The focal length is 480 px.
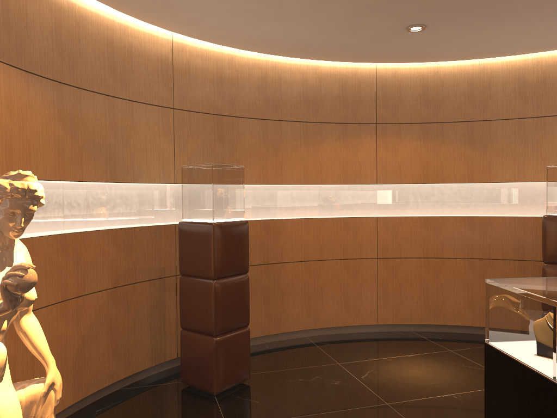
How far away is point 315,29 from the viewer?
182 inches

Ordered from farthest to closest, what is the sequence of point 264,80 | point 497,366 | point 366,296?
point 366,296, point 264,80, point 497,366

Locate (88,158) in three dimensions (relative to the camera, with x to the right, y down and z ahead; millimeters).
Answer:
(-1552, -412, 3948)

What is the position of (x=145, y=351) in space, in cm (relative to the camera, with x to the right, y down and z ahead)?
(-125, 134, 454)

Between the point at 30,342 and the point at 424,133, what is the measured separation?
503 centimetres

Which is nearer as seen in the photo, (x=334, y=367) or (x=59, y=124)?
(x=59, y=124)

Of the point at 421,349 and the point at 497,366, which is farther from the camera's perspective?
the point at 421,349

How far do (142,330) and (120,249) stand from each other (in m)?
0.82

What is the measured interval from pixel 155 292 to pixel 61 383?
2.45 meters

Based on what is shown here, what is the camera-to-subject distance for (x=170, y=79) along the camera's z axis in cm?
476

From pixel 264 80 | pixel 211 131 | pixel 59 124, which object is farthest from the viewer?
pixel 264 80

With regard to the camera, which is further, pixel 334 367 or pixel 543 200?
pixel 543 200

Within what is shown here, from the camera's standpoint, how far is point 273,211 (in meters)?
5.61

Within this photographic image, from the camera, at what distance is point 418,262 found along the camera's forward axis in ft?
19.6

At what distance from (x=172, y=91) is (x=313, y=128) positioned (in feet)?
5.86

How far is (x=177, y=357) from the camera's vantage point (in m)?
4.93

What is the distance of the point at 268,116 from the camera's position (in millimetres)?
5553

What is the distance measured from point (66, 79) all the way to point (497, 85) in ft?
15.5

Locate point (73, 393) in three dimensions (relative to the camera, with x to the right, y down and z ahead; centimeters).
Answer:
(-161, 145, 379)

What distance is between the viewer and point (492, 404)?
2.76 m

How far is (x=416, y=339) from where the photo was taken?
5.72m

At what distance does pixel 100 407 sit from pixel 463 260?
431 cm

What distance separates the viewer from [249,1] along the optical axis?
3.95 metres
